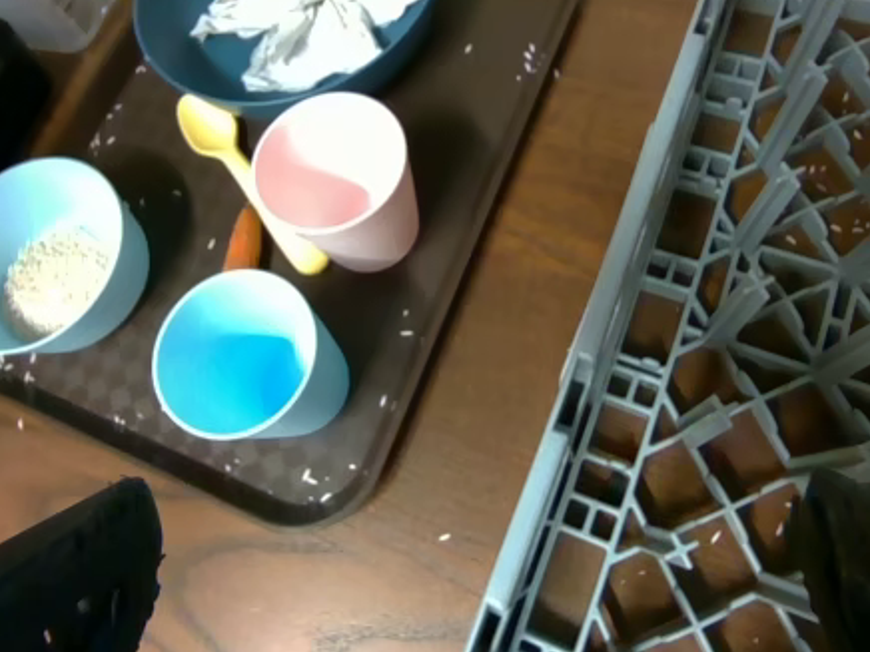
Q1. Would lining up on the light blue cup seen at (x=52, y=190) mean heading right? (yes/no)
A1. no

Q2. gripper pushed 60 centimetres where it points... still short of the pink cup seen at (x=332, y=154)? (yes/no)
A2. no

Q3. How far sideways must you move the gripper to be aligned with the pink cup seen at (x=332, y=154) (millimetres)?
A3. left by 73 millimetres

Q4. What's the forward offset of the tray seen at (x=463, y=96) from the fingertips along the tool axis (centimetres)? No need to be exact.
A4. roughly 35 centimetres

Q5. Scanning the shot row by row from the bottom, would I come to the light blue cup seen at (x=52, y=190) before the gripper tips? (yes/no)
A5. no

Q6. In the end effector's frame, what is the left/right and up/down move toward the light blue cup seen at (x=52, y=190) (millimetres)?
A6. left by 254 millimetres, then down by 35 millimetres

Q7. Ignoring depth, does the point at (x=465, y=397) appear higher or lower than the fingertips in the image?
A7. higher

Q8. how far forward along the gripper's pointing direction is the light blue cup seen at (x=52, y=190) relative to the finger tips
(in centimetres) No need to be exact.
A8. roughly 31 centimetres

